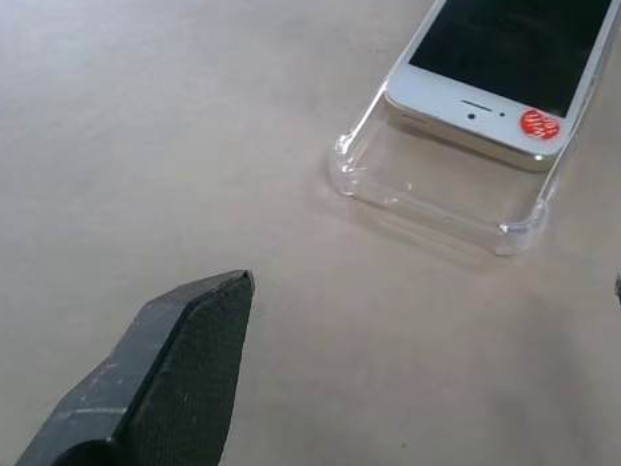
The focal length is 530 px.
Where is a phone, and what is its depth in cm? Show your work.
Position in the image: (493, 76)
Edges: (436, 3), (599, 64)
Size in pixels = sqrt((599 - 436)^2 + (64 - 3)^2) = 174 px
Real size ≈ 5.7 cm
Depth = focal length * real size / size in pixels = 530 * 5.7 / 174 = 17.4 cm
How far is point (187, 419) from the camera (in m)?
0.069
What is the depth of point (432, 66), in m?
0.164
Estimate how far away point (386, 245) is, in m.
0.146
